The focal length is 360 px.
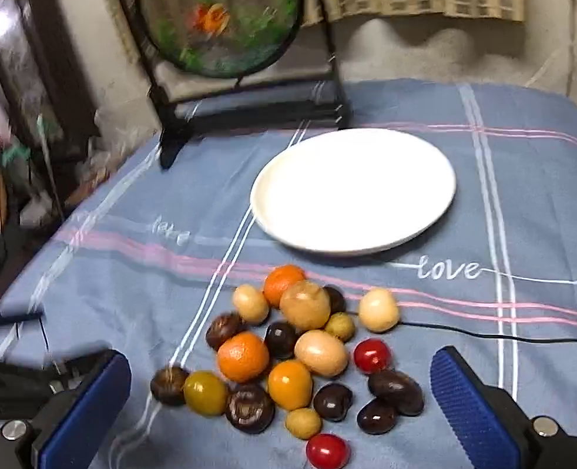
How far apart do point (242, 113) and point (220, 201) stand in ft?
0.700

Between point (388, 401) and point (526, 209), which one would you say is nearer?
point (388, 401)

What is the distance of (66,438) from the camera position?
64 millimetres

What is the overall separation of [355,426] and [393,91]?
0.612 meters

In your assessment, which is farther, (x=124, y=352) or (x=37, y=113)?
(x=37, y=113)

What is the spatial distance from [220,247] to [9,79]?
1857mm

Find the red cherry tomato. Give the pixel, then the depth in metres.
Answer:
(326, 451), 0.225 metres

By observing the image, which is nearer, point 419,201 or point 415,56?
point 419,201

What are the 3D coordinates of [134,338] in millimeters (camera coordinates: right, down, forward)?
(-172, 115, 366)

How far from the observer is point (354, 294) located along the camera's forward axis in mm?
354

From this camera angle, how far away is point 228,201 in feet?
1.694

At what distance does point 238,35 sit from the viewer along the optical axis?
532 millimetres

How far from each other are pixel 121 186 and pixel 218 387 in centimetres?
49.0

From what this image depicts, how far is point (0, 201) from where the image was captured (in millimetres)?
1522

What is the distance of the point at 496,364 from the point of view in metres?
0.255

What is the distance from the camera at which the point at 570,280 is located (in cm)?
28.0

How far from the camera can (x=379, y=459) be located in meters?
0.228

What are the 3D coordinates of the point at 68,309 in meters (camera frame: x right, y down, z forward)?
(-0.304, 0.101, 0.425)

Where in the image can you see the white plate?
(434, 170)
